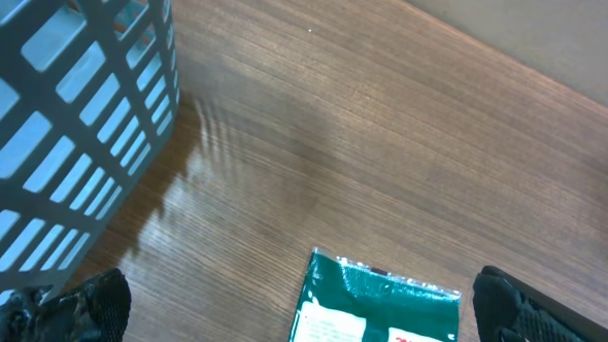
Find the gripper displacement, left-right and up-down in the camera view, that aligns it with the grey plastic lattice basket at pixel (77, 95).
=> 3.9 inches left, 1.5 inches up.
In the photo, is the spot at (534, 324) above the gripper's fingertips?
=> No.
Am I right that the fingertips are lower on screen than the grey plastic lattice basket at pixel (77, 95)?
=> Yes.
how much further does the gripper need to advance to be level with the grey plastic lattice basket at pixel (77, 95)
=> Approx. 2.9 inches.
